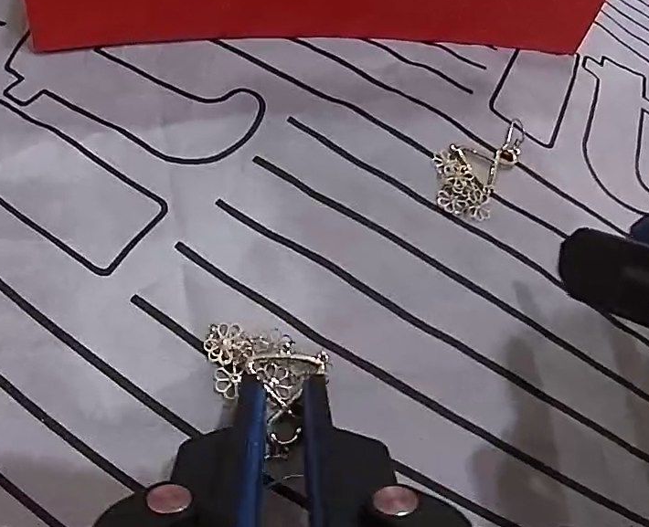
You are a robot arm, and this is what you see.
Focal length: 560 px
Q: Where in the image can you see a silver flower earring?
A: [249, 354]
